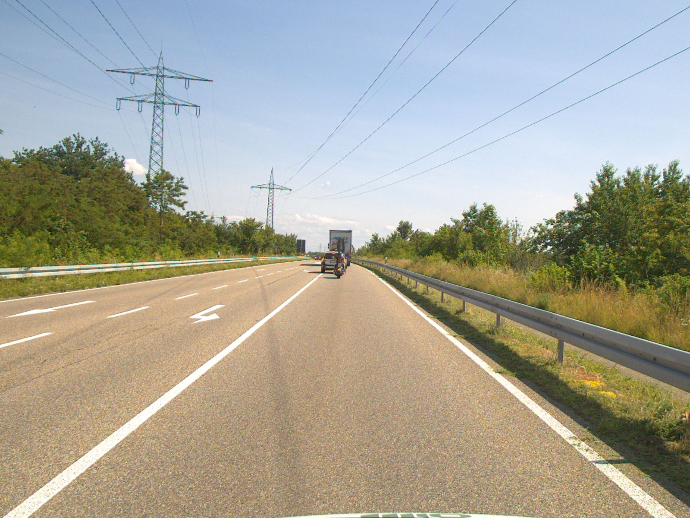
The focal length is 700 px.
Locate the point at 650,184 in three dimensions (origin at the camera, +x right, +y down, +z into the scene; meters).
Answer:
(19.19, -4.42, 42.85)

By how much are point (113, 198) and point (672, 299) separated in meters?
46.1

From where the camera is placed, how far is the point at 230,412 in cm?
667

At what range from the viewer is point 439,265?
166ft

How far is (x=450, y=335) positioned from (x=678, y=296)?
17.9ft

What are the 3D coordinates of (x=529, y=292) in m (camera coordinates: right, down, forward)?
(6.38, 1.08, 23.80)

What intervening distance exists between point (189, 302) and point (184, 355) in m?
10.3

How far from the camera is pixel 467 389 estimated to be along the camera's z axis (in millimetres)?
7931

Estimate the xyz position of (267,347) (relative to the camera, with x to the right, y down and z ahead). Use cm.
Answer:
(-124, 135, 1123)

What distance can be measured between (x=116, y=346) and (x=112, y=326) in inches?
112

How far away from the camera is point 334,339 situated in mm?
12452

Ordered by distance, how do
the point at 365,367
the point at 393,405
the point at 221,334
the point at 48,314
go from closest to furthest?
the point at 393,405
the point at 365,367
the point at 221,334
the point at 48,314

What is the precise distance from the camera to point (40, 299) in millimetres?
20218

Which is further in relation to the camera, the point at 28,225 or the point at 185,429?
the point at 28,225

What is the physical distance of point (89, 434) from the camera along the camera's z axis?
19.6 ft

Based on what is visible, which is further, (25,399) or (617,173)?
(617,173)

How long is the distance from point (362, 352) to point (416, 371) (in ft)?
6.62

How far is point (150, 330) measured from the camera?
13.4 m

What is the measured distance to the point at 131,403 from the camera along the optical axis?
23.3ft

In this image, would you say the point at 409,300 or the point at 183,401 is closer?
the point at 183,401

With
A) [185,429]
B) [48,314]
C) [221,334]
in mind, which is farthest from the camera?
[48,314]

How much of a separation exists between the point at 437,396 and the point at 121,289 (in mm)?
20483

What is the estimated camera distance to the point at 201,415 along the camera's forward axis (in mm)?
6581
